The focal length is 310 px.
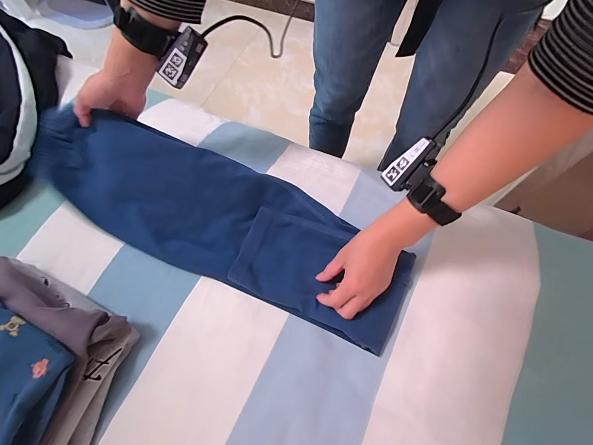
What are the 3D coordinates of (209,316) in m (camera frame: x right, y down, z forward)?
(-0.128, 0.138, 0.449)

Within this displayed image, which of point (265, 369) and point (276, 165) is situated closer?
point (265, 369)

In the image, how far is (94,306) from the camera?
0.441 m

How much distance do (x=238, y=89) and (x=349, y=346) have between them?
3.930 feet

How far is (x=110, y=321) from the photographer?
1.296 ft

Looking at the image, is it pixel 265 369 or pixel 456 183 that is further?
pixel 265 369

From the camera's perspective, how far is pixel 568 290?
1.634 ft

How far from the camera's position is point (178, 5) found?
1.198ft

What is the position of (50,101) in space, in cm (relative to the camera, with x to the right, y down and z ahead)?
(-49.4, -24.3, 61.6)

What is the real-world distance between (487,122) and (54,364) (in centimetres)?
51.8

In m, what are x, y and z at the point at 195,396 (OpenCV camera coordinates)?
(-0.135, 0.232, 0.410)

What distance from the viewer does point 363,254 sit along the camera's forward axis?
38.0 centimetres

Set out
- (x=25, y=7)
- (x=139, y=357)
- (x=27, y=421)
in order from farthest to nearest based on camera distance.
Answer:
(x=25, y=7), (x=139, y=357), (x=27, y=421)

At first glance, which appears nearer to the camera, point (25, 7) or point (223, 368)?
point (223, 368)

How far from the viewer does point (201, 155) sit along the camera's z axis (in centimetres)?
45.8

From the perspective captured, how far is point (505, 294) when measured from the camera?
0.427 m

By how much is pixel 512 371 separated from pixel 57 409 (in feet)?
1.817

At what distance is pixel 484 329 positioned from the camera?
16.34 inches

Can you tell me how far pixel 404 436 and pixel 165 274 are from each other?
397 mm

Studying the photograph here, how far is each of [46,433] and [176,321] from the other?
0.574 feet

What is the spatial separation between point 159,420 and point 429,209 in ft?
1.406

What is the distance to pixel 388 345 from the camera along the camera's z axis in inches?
16.60

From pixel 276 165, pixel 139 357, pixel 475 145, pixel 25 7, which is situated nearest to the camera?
pixel 475 145
